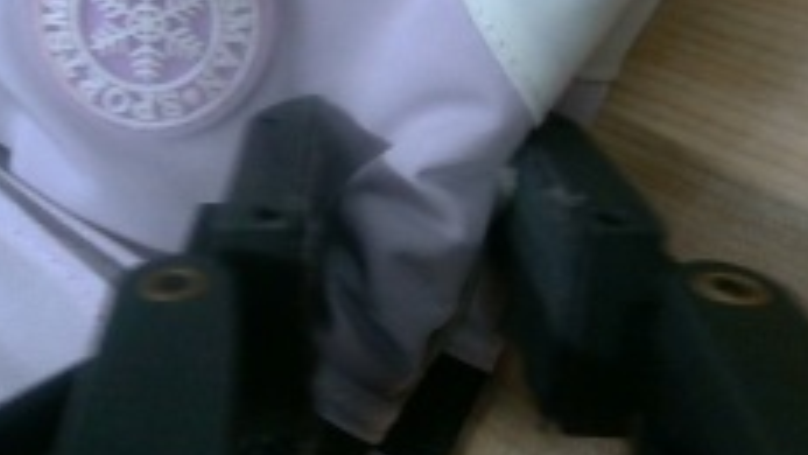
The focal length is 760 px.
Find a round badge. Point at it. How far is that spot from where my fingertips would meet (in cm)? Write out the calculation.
Where the fingertips would meet: at (391, 176), depth: about 11.2 cm
Round badge: at (148, 1), depth: about 9.7 cm
Ahead = object depth - fingertip depth = 9.7 - 11.2 = -1.5 cm
Right of the fingertips: about -3.2 cm
Down from the fingertips: about -2.3 cm
Total distance = sqrt(ahead^2 + right^2 + down^2) = sqrt((-1.5)^2 + (-3.2)^2 + (-2.3)^2) = 4.2 cm
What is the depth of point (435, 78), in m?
0.09
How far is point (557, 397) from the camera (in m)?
0.08
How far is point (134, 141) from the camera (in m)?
0.10
